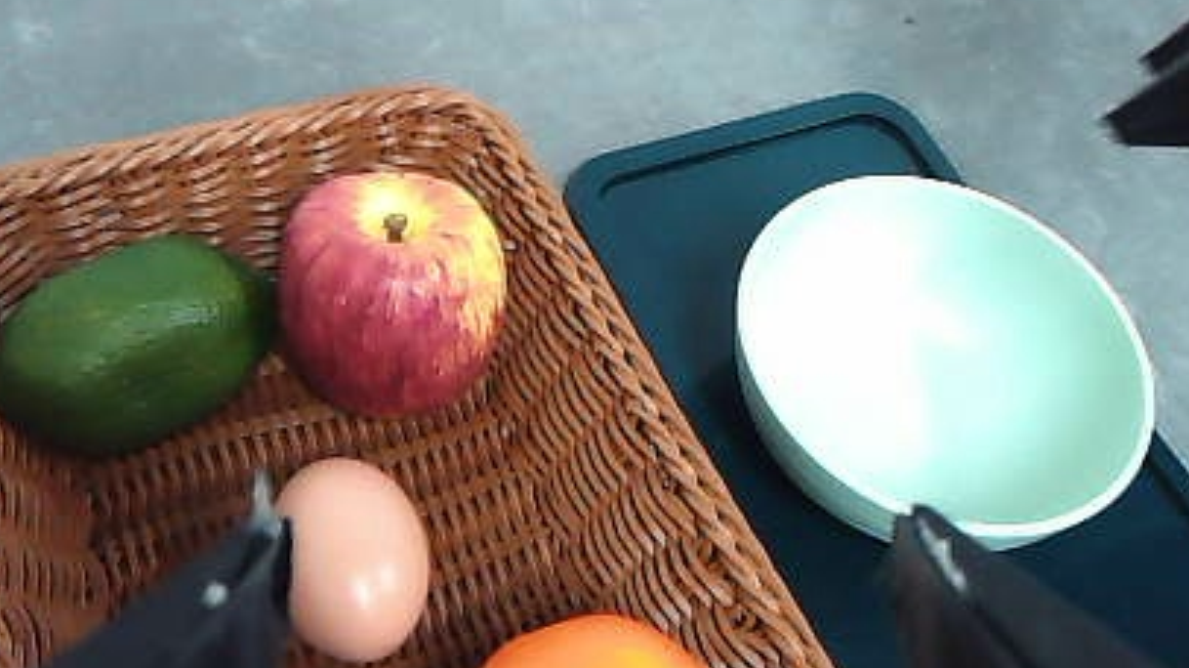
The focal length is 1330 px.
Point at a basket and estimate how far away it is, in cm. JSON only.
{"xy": [563, 484], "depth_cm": 42.1}
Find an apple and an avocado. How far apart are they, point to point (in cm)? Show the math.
Apple: at (388, 279), depth: about 38.6 cm
Avocado: at (121, 350), depth: about 37.9 cm
Offset across the image: about 7.7 cm
Depth offset = 38.6 - 37.9 = 0.7 cm
Straight-line distance = sqrt(offset across the image^2 + depth offset^2) = sqrt(7.7^2 + 0.7^2) = 7.7 cm
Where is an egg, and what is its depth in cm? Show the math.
Position in the image: (364, 558)
Edges: (344, 459), (368, 660)
Size in pixels = sqrt((368 - 344)^2 + (660 - 459)^2) = 202 px
Real size: about 5.6 cm
Distance from the camera = focal length * real size / size in pixels = 1330 * 5.6 / 202 = 36.9 cm
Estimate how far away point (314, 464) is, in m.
0.43
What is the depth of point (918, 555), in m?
0.12
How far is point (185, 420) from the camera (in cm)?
40.1
